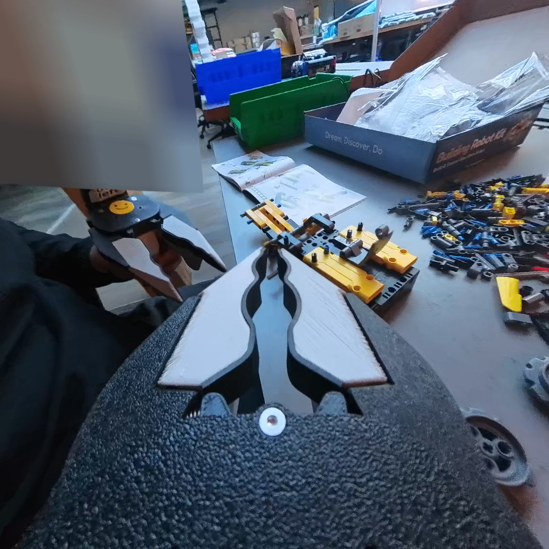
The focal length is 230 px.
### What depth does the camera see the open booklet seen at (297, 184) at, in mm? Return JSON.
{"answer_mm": 401}

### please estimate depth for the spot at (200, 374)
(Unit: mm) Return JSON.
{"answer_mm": 66}

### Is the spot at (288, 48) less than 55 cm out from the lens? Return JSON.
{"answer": false}

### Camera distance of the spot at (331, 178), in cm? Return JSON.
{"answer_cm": 41.2}

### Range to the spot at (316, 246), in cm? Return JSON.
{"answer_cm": 24.2}

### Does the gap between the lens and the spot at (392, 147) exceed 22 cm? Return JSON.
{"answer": true}

